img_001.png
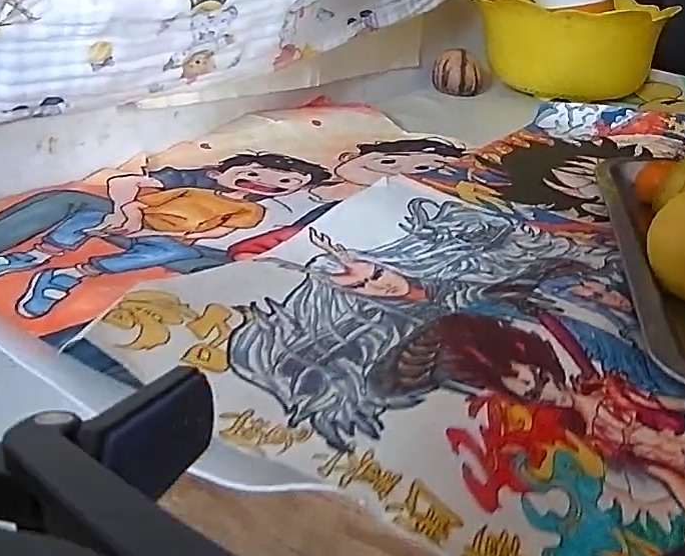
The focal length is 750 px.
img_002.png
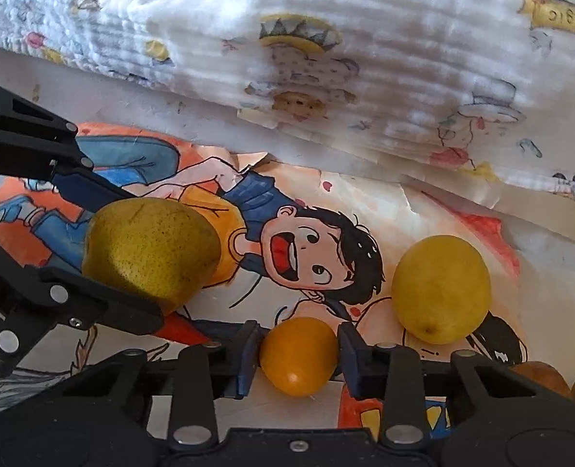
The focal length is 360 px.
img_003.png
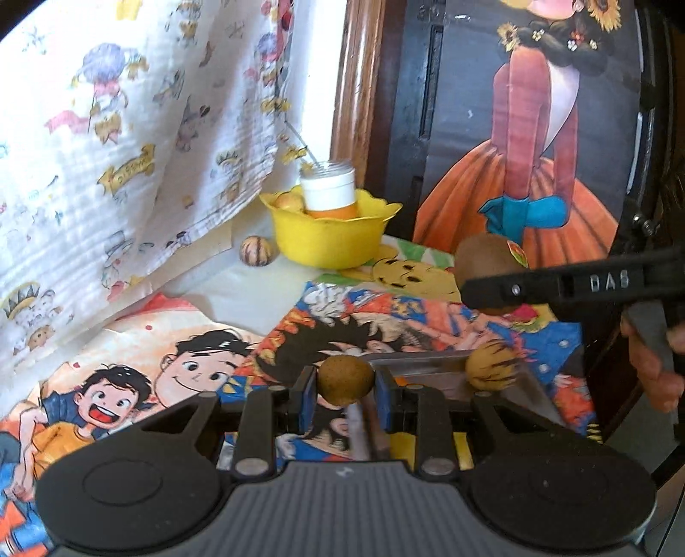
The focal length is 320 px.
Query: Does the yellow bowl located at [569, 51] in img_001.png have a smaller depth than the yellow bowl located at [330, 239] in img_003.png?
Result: No.
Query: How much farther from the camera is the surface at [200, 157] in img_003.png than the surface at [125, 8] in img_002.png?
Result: 17.3 centimetres.
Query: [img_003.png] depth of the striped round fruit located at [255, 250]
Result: 46.5 centimetres.
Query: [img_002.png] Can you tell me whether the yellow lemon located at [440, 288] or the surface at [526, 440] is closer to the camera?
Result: The surface at [526, 440].
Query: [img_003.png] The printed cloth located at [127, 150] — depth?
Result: 19.4 centimetres.
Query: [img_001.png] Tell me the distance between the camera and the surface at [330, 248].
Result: 37.6 centimetres.
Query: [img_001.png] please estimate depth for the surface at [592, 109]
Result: 60.7 centimetres.
